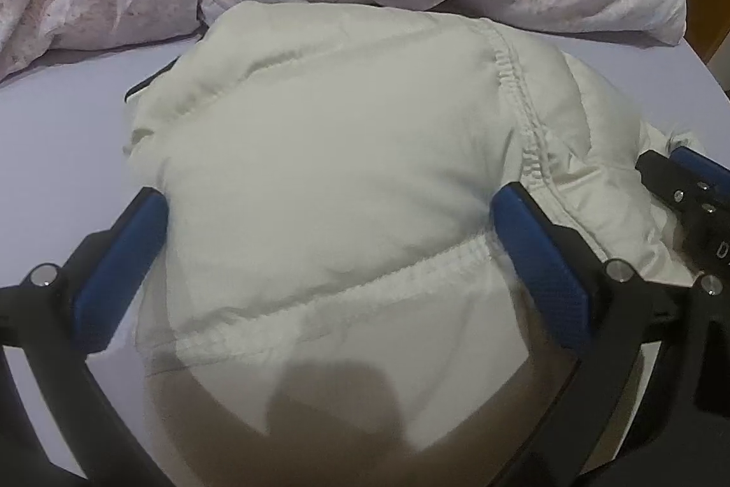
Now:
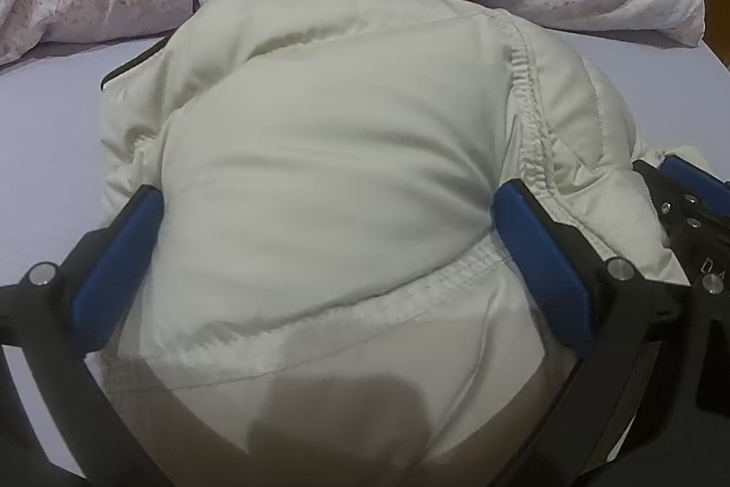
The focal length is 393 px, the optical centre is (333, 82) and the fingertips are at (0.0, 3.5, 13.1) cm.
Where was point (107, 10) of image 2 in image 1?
[115, 21]
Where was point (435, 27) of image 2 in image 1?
[422, 40]
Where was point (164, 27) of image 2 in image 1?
[169, 34]
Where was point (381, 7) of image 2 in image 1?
[369, 27]
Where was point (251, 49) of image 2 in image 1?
[250, 65]
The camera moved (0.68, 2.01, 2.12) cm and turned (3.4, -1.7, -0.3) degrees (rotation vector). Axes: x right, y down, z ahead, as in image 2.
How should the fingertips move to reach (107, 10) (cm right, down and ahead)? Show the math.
Same point in image 1: (115, 21)
Lens distortion: too large to triangulate
Estimated depth: about 24.3 cm
Right of the camera: about -16.1 cm
Down from the camera: about -5.1 cm
From the fingertips = (right, down, depth) - fingertips = (-16.1, -5.1, 24.3) - (0.0, 3.5, 13.1) = (-16.1, -8.6, 11.2) cm
Is that point where the fingertips would close? no
